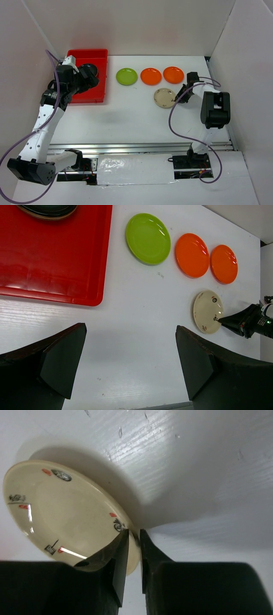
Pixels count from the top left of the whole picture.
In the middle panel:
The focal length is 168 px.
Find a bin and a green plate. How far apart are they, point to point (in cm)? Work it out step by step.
Bin: at (51, 257), depth ~ 37.6 cm
Green plate: at (148, 238), depth ~ 49.4 cm
Gap in the image plane ~ 24.5 cm
Depth gap = 49.4 - 37.6 = 11.8 cm
Distance = sqrt(gap in the image plane**2 + depth gap**2) = sqrt(24.5**2 + 11.8**2) = 27.2 cm
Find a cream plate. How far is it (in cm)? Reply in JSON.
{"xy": [207, 311], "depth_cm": 59.2}
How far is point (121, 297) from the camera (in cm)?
45.0
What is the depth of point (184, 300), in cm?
55.0
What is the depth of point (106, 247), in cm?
36.1
